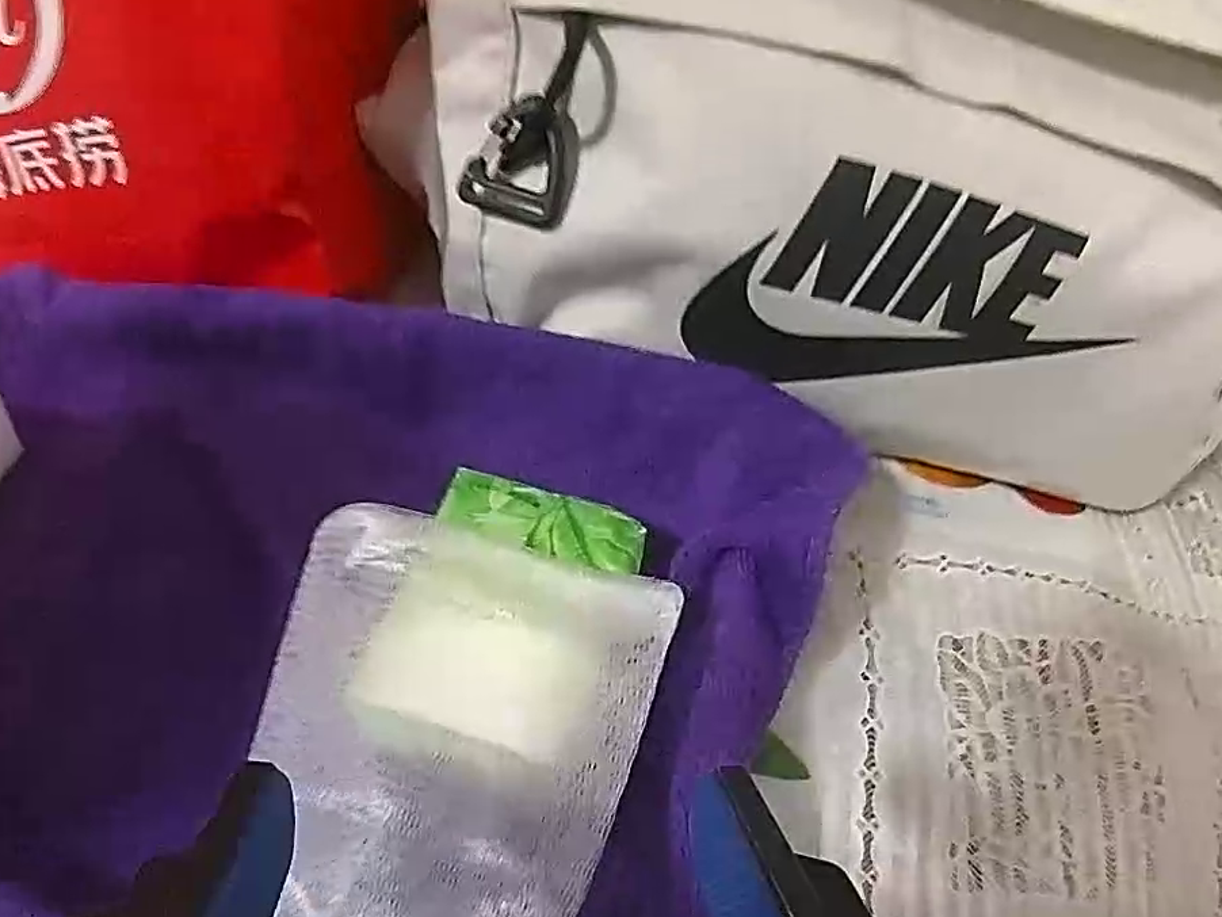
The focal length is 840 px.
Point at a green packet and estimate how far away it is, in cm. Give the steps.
Location: (569, 530)
Endpoints: (445, 495), (644, 549)
Apparent span = √((644 − 445)² + (549 − 495)²) = 206 px
Actual span ≈ 5.4 cm
Distance from the camera = focal length × actual span / apparent span = 840 × 5.4 / 206 = 22.0 cm
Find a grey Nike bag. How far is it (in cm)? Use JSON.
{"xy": [825, 114], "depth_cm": 18.6}
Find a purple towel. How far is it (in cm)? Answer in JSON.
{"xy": [19, 732], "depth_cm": 20.8}
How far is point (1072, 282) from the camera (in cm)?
18.9
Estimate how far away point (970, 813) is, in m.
0.190
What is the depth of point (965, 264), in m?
0.195
